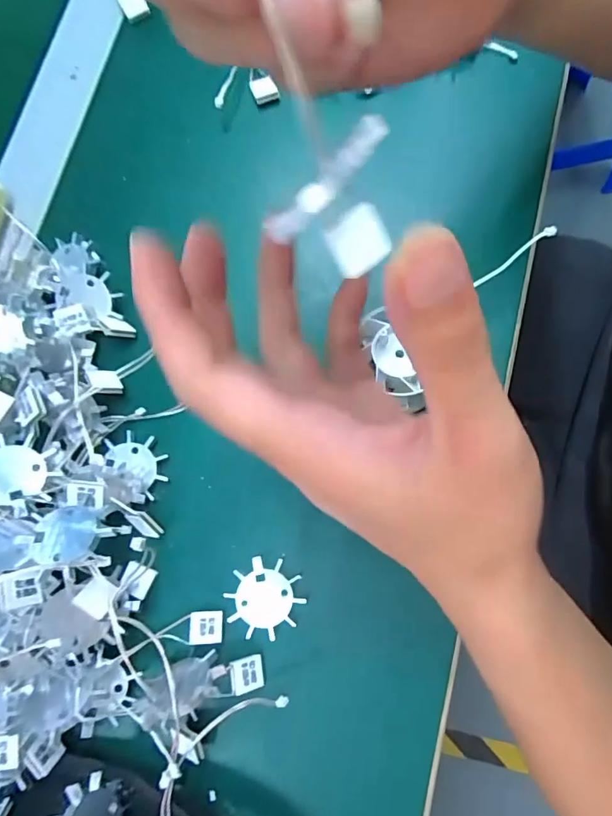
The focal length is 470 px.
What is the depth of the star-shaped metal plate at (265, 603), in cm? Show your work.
Endpoints: (251, 559), (251, 637)
Real size ≈ 4.0 cm
Apparent size = 637 − 559 = 78 px
Depth = focal length × real size / apparent size = 470 × 4.0 / 78 = 24.1 cm
